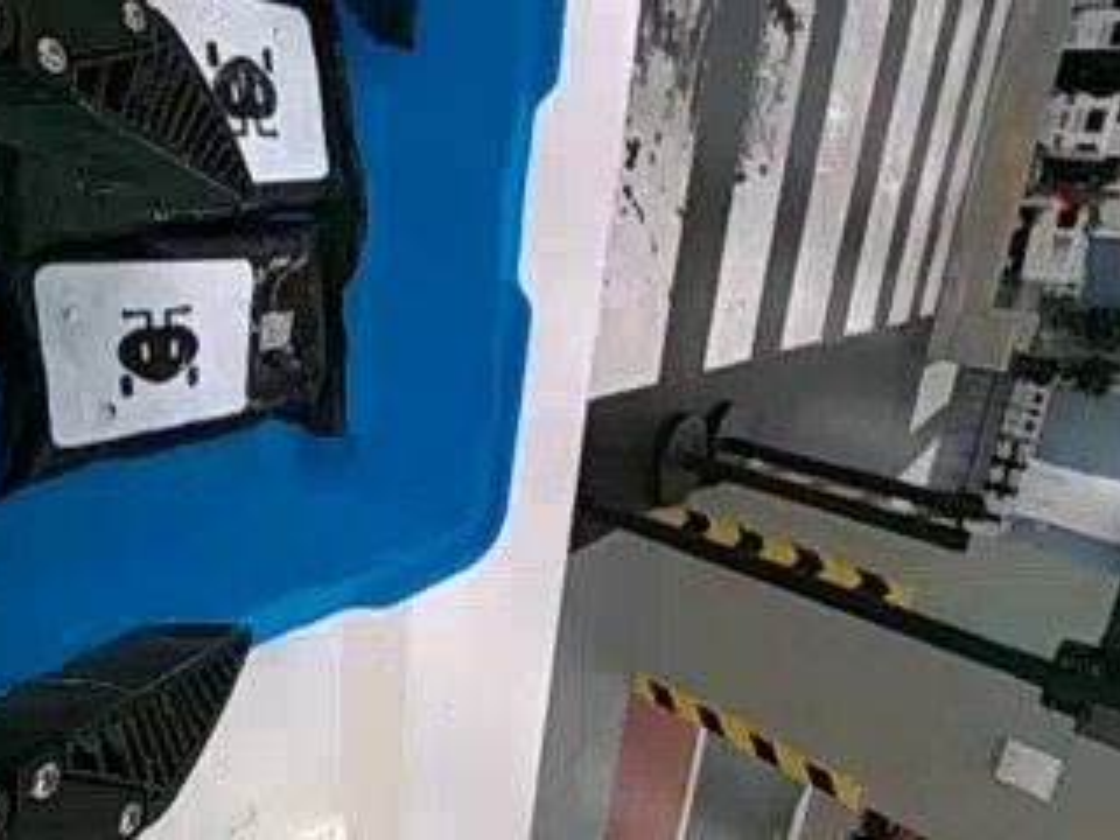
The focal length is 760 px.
width of the white label at <145, 323>? ~6.1 cm
